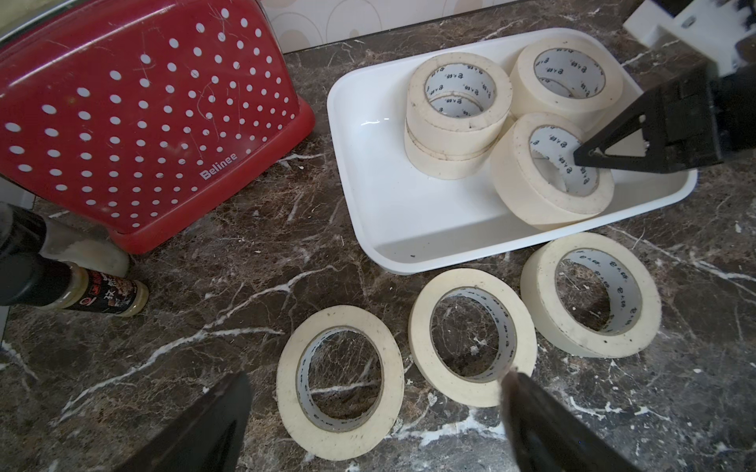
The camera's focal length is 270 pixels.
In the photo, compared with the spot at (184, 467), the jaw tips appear higher.
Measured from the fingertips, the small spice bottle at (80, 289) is 30.2 centimetres away.
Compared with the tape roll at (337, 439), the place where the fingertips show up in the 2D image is higher.
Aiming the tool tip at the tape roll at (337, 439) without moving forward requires 3.2 centimetres to the left and 15.4 centimetres down.
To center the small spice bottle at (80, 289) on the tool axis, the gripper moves 26.6 centimetres to the left and 6.0 centimetres down.
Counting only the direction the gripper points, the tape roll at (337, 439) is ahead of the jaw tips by 6.3 centimetres.
